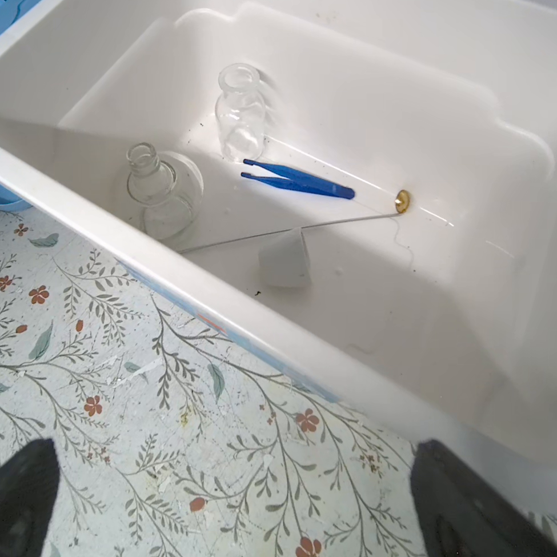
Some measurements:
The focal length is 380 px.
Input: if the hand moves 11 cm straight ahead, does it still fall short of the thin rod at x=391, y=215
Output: Yes
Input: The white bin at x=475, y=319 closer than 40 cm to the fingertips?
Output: Yes
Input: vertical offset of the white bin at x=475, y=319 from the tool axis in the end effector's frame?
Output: It's 0.063 m down.
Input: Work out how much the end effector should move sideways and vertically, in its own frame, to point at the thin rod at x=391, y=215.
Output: The gripper should go 0.145 m right and 0.049 m down.
